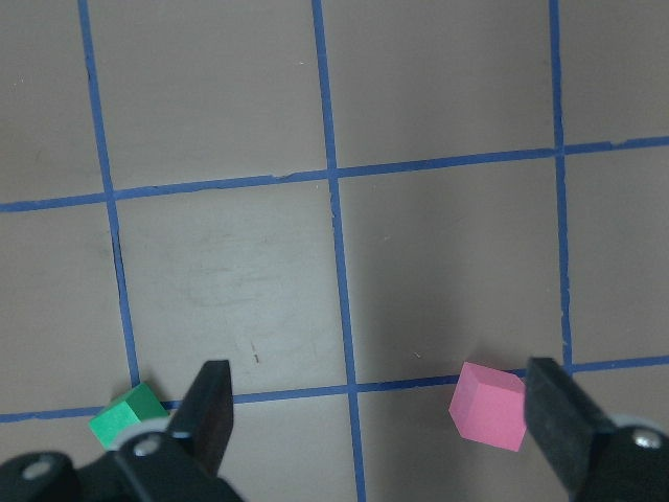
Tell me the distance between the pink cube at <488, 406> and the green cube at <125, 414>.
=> I get 0.361 m.
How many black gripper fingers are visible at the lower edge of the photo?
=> There are two black gripper fingers visible.
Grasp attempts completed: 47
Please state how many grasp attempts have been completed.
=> 47 grasp attempts
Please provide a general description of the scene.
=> The photo shows a flat, greyish surface divided into a grid by blue lines. A green block and a pink block rest on the surface near the bottom of the view, close to the black fingers of a gripper.
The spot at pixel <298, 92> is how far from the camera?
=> About 0.501 m from the camera.
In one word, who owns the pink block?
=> Unknown
